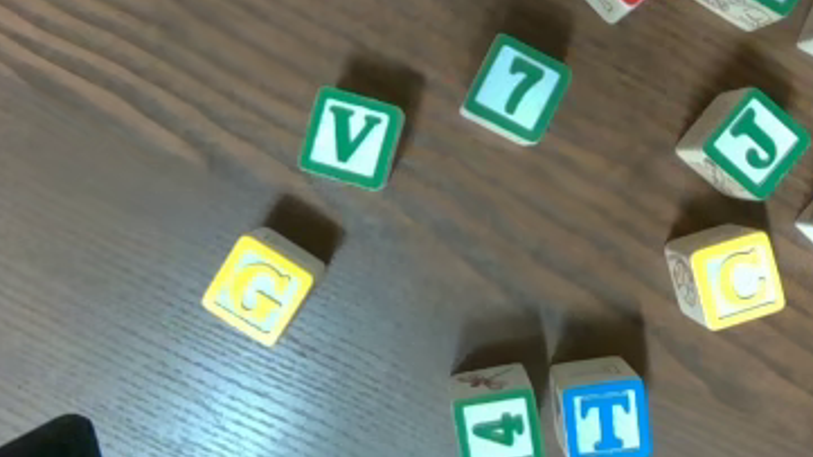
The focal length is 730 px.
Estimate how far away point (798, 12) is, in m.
0.29
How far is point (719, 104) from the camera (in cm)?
27.6
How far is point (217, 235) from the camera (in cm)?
28.7
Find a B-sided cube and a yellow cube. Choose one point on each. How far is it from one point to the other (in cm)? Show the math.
B-sided cube: pixel (744, 145), depth: about 26.0 cm
Yellow cube: pixel (266, 275), depth: about 25.8 cm
Offset in the image plane: about 17.5 cm
Depth offset = 26.0 - 25.8 = 0.2 cm
Distance = sqrt(offset in the image plane^2 + depth offset^2) = sqrt(17.5^2 + 0.2^2) = 17.5 cm
